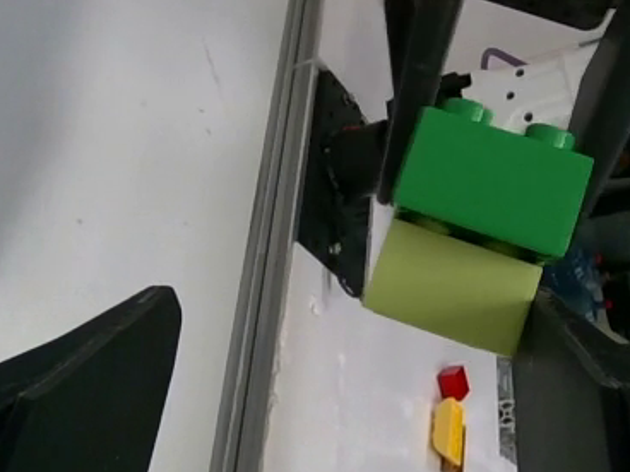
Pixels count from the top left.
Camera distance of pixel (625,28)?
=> 128mm.
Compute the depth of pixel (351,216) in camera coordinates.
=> 615mm.
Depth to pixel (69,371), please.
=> 96mm.
